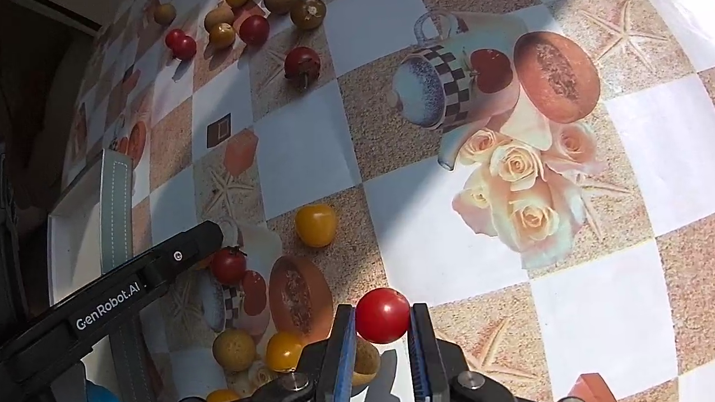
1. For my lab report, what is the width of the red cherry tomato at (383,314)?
approximately 0.7 inches
